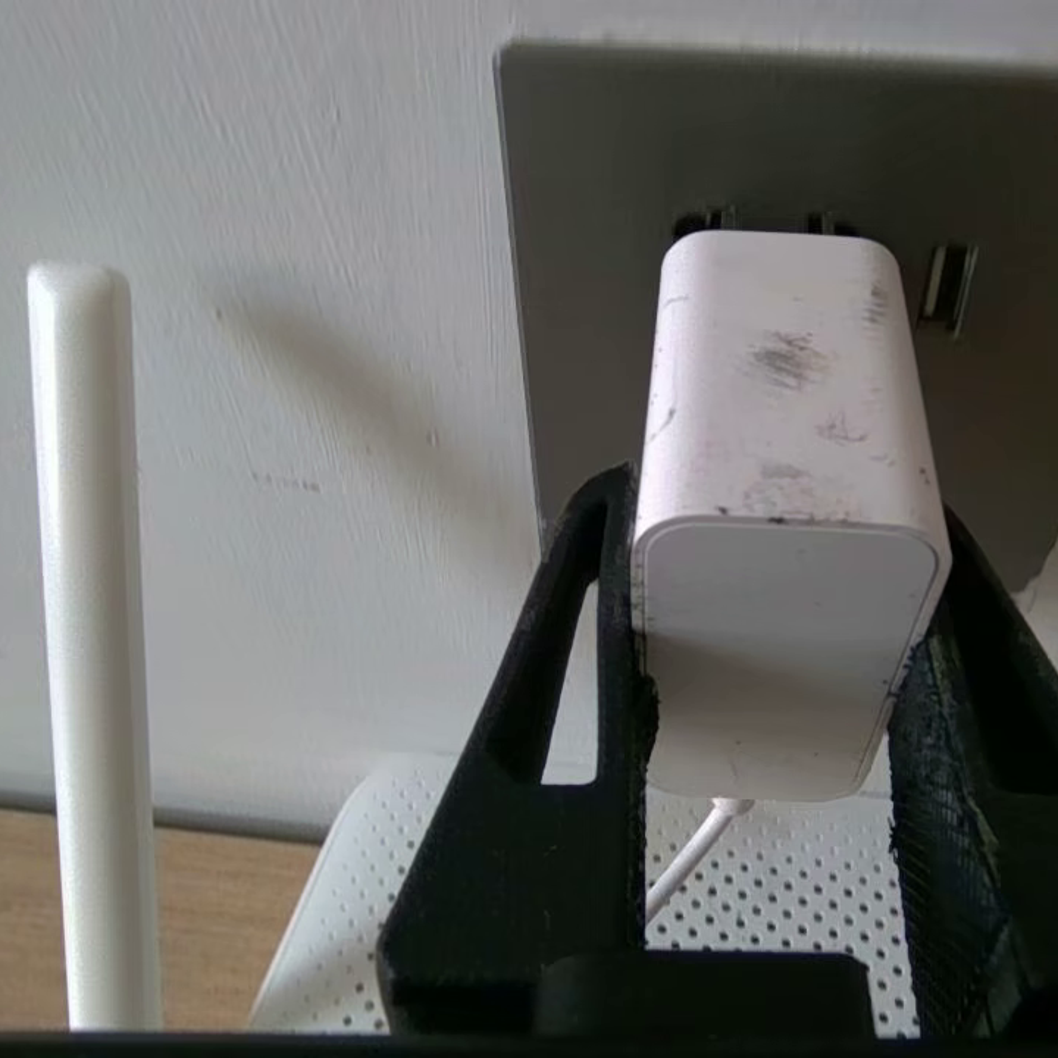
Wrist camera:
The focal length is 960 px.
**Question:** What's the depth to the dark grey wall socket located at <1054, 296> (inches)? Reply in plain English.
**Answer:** The dark grey wall socket located at <1054, 296> has a depth from the camera of 4.7in.

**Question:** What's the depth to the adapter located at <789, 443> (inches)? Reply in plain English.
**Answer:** The adapter located at <789, 443> has a depth from the camera of 3.6in.

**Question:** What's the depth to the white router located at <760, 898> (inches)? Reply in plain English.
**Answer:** The white router located at <760, 898> has a depth from the camera of 7.7in.

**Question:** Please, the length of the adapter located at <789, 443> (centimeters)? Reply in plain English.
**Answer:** The object referred to as the adapter located at <789, 443> is roughly 6.9cm long.

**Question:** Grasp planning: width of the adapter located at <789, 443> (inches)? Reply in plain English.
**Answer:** The adapter located at <789, 443> has a width of 1.1in.

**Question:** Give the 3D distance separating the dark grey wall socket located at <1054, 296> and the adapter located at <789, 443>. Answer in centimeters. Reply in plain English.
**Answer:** distance from the dark grey wall socket located at <1054, 296> to the adapter located at <789, 443> is roughly 5.2cm

